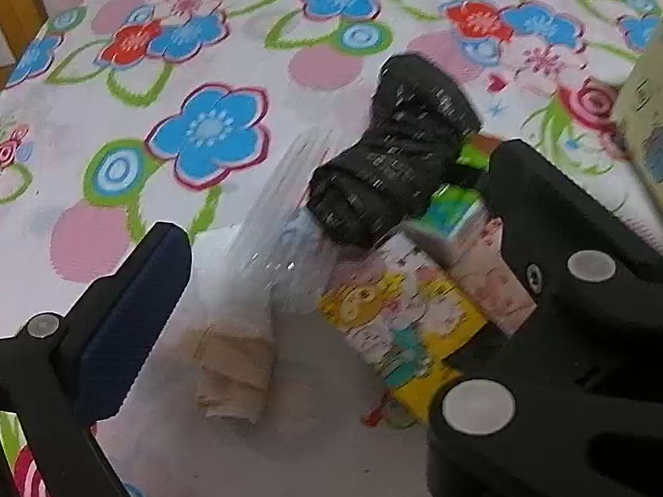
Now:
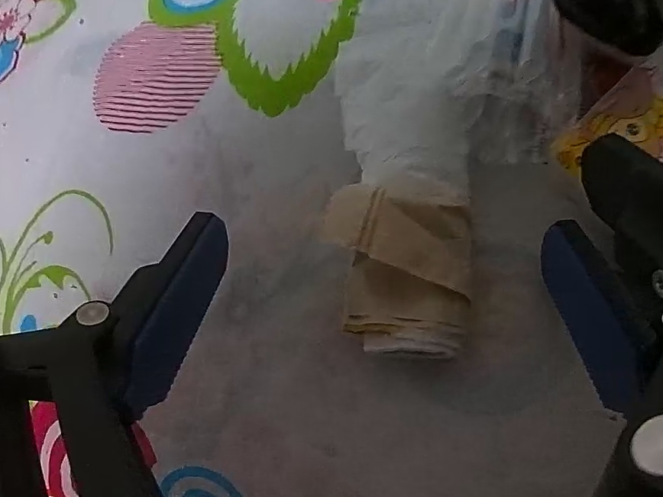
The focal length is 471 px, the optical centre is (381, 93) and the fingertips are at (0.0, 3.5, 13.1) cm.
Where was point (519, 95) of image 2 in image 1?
[288, 276]
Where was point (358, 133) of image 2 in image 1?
[205, 292]
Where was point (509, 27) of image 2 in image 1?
[291, 228]
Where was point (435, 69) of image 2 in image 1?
[241, 260]
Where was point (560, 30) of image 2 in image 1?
[319, 232]
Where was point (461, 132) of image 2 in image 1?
[262, 295]
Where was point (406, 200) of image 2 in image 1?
[224, 334]
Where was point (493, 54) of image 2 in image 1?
[273, 251]
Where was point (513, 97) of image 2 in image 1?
[285, 278]
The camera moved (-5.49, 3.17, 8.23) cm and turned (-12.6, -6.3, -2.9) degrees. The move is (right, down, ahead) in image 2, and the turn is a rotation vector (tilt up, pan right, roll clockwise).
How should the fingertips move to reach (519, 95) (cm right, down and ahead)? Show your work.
In image 1: (288, 276)
Lens distortion: noticeable, but triangulation still works here
With the camera's turn undone = (288, 276) rotated by (12.6, 6.3, 2.9) degrees = (339, 159)
Parallax in x = 339 - 519 = -180 px
Pixels from centre = 339 - 381 = -42 px
Depth = (focal length × move right - pixels from centre × move ahead) / parallax = (471 × (-5.49) - (-42) × 8.23) / (-180) = (-2585.79 - (-345.66)) / (-180) = -2240.13 / (-180) = 12.4 cm
Right of the camera = (x - centre x) × depth / focal length = (519 - 381) × 12.4 / 471 = 3.6 cm
Down from the camera = (y - centre y) × depth / focal length = (95 - 93) × 12.4 / 471 = 0.1 cm
Offset = (right, down, depth) - fingertips = (3.6, 0.1, 12.4) - (0.0, 3.5, 13.1) = (3.6, -3.4, -0.7) cm
Is that point where the fingertips would close? no
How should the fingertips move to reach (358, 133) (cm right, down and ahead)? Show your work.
In image 1: (205, 292)
Lens distortion: too large to triangulate
Estimated depth ≈ 13.1 cm
Right of the camera = (x - centre x) × depth / focal length = (358 - 381) × 13.1 / 471 = -0.6 cm
Down from the camera = (y - centre y) × depth / focal length = (133 - 93) × 13.1 / 471 = 1.1 cm
Offset = (right, down, depth) - fingertips = (-0.6, 1.1, 13.1) - (0.0, 3.5, 13.1) = (-0.6, -2.4, 0.0) cm
Is that point where the fingertips would close? no
